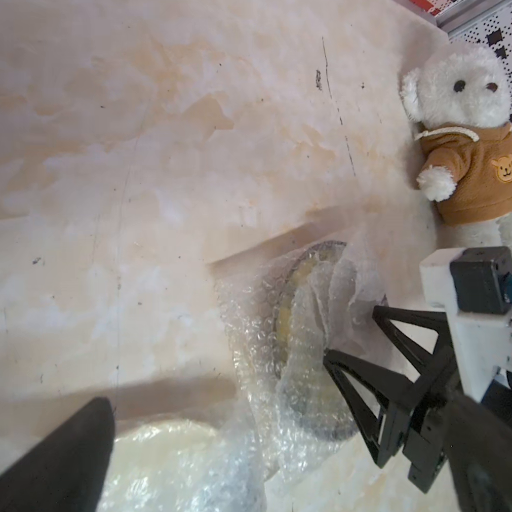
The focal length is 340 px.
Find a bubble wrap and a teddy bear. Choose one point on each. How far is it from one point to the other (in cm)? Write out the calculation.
Bubble wrap: pixel (311, 294), depth ≈ 30.0 cm
Teddy bear: pixel (480, 155), depth ≈ 41.7 cm
Offset across the image ≈ 25.7 cm
Depth offset = 41.7 − 30.0 = 11.7 cm
Total distance = √(offset across the image² + depth offset²) = √(25.7² + 11.7²) = 28.2 cm
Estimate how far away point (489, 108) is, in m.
0.402
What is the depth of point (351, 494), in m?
0.292
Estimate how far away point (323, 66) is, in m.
0.369
